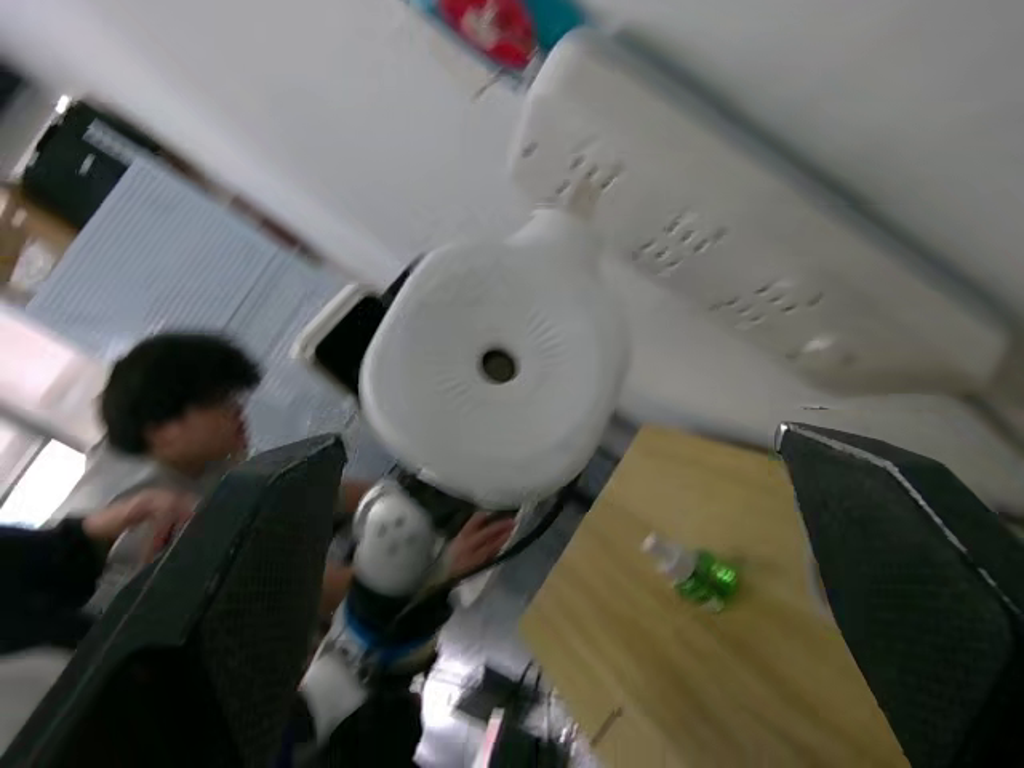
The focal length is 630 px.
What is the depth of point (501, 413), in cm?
14.6
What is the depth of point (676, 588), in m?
0.49
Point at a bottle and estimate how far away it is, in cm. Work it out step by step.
Position in the image: (706, 580)
Edge pixels: (642, 547), (734, 593)
Apparent size = sqrt((734 - 642)**2 + (593 - 547)**2) = 103 px
Physical size ~ 8.0 cm
Depth = focal length * physical size / apparent size = 630 * 8.0 / 103 = 48.9 cm
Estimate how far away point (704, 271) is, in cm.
23.3
